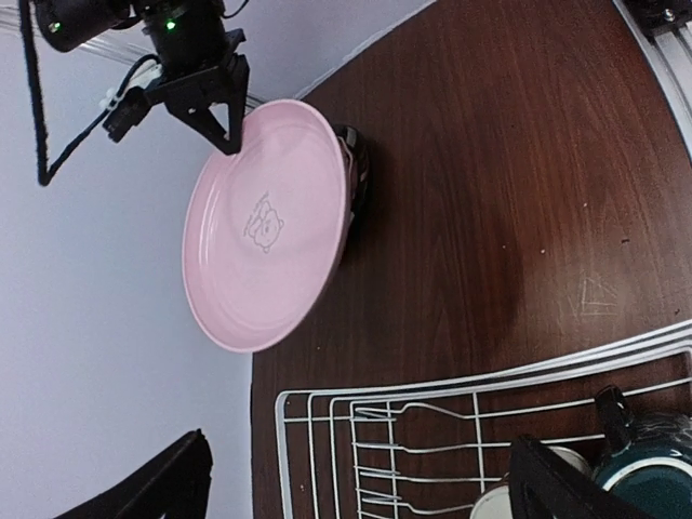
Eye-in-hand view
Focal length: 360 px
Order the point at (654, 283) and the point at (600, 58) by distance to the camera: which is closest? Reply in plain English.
Closer: the point at (654, 283)

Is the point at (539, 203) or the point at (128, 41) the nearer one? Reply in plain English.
The point at (539, 203) is closest.

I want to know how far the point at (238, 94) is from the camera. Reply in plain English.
24.3 centimetres from the camera.

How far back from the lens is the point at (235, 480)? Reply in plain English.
It's 61.5 centimetres away.

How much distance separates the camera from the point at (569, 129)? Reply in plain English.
Roughly 29.4 centimetres from the viewpoint.

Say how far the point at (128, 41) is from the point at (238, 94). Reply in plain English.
About 61.6 centimetres apart.

